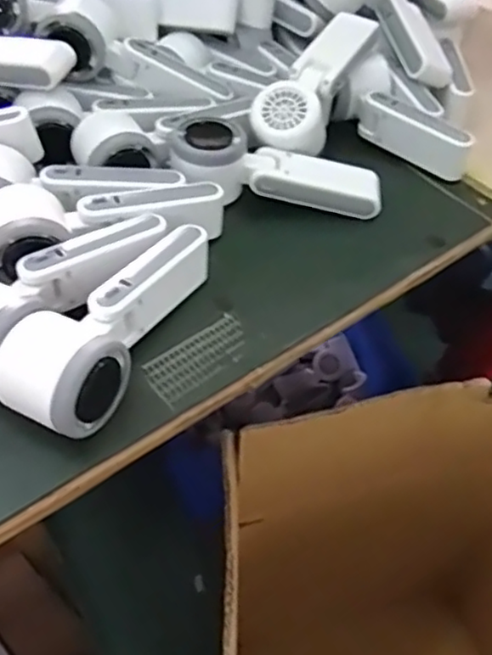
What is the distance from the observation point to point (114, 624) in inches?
39.68

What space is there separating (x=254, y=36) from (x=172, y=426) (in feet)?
1.338

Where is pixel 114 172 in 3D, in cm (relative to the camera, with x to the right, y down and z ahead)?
(-9.7, -11.5, 47.3)

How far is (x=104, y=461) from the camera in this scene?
364 mm

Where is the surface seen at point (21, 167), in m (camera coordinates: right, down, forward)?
(-0.170, -0.122, 0.486)

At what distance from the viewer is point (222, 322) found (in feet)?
1.422

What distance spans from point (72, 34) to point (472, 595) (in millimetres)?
920

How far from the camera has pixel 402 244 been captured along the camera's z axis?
501 mm

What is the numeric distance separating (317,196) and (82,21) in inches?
9.32

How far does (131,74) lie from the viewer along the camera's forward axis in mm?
552

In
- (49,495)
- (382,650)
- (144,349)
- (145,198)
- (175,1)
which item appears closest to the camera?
(49,495)

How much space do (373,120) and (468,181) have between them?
98 mm

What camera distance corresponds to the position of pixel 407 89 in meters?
0.581

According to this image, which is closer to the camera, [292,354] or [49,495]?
[49,495]

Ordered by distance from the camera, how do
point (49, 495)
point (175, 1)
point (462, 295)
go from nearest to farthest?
point (49, 495)
point (175, 1)
point (462, 295)

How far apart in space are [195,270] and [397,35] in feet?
1.062

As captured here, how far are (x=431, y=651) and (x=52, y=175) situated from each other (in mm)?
847

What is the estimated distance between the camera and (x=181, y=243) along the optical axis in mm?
425

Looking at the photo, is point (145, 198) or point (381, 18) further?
point (381, 18)

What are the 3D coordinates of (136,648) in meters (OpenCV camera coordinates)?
(-0.165, 0.484, 0.992)

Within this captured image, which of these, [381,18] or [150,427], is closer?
[150,427]

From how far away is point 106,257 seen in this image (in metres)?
0.414

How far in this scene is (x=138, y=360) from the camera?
40.7cm
